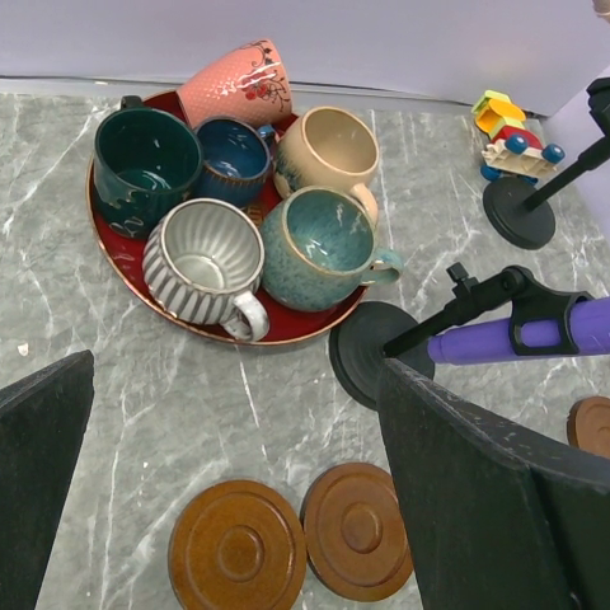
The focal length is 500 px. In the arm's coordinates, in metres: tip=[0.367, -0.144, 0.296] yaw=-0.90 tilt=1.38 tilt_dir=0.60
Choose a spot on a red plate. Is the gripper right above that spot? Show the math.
Red plate: pixel (290, 327)
Where the gripper would land: (128, 490)
Offset right in the image ≈ 0.129 m
Offset up in the image ≈ 0.152 m
Image right, in the arm's axes = (cos(yaw), sin(yaw)) = (cos(-0.90), sin(-0.90)) = (0.622, -0.783)
Image up, in the arm's axes = (-sin(yaw), cos(yaw)) = (0.783, 0.622)
Move = offset right × image right + offset up × image up = 0.129 × (0.622, -0.783) + 0.152 × (0.783, 0.622) = (0.199, -0.006) m
Target = tip + move = (0.367, -0.144) + (0.199, -0.006) = (0.566, -0.150) m
Length of the move = √(0.199² + (-0.006)²) = 0.199 m
Lined up (within 0.02 m)? 0.199 ≥ 0.02, so no
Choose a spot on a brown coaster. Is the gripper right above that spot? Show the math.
Brown coaster: pixel (237, 553)
Where the gripper would land: (128, 490)
Offset right in the image ≈ 0.086 m
Offset up in the image ≈ -0.043 m
Image right, in the arm's axes = (cos(yaw), sin(yaw)) = (cos(-0.90), sin(-0.90)) = (0.622, -0.783)
Image up, in the arm's axes = (-sin(yaw), cos(yaw)) = (0.783, 0.622)
Move = offset right × image right + offset up × image up = 0.086 × (0.622, -0.783) + (-0.043) × (0.783, 0.622) = (0.020, -0.094) m
Target = tip + move = (0.367, -0.144) + (0.020, -0.094) = (0.387, -0.238) m
Length of the move = √(0.020² + (-0.094)²) = 0.096 m
Lined up (within 0.02 m)? 0.096 ≥ 0.02, so no
